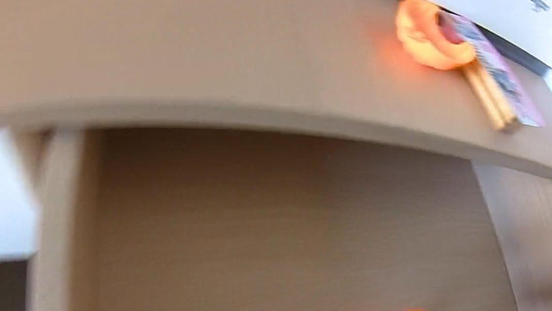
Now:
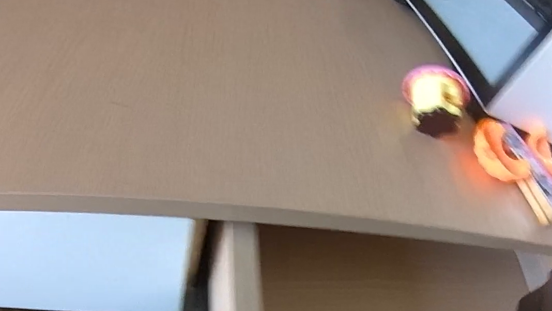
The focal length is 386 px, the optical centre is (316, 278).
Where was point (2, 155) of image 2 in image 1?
out of view
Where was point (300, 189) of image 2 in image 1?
[140, 86]
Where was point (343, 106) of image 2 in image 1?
out of view
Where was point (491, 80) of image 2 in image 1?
out of view
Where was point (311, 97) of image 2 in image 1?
out of view
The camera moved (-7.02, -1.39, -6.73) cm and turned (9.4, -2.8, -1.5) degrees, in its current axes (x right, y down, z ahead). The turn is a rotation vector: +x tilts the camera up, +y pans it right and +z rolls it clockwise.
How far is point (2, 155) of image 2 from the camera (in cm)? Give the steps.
In image 1: out of view, so can't triangulate
Estimated depth ≈ 18.1 cm
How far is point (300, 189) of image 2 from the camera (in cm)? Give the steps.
In image 1: (140, 86)
Lens distortion: too large to triangulate
Estimated depth ≈ 25.5 cm
